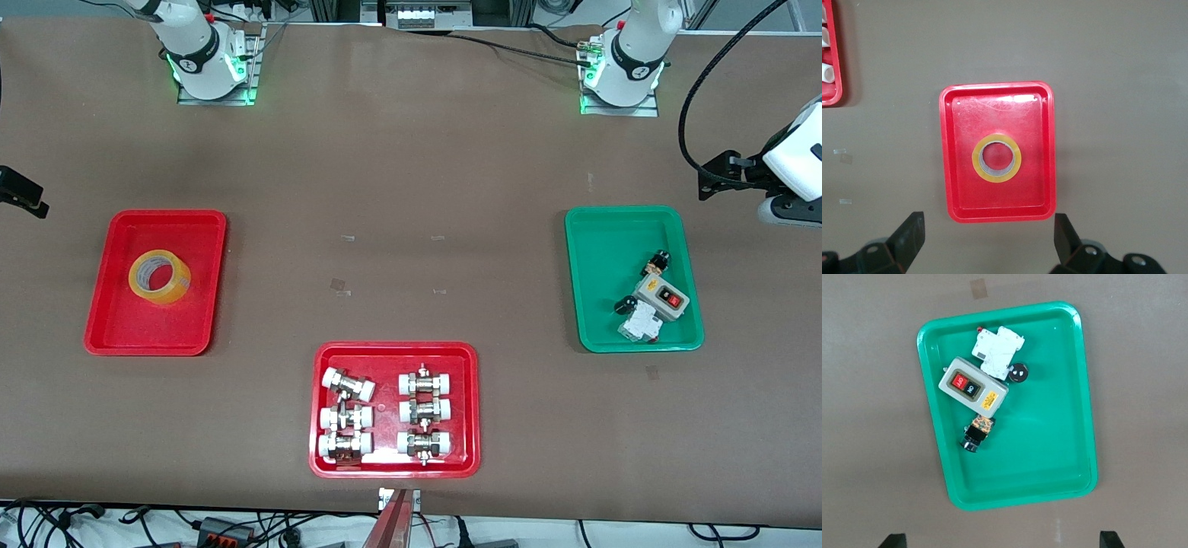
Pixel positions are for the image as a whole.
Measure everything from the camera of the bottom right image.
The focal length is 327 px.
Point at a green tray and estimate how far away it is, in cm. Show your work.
Location: (1032, 454)
Endpoints: (995, 310), (1023, 503)
Apparent size = √((1023 − 995)² + (503 − 310)²) = 195 px
Real size ≈ 33.1 cm
Distance = focal length × real size / apparent size = 327 × 33.1 / 195 = 55.5 cm
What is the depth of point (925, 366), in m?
0.526
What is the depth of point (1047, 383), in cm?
55.6
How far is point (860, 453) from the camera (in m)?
0.587
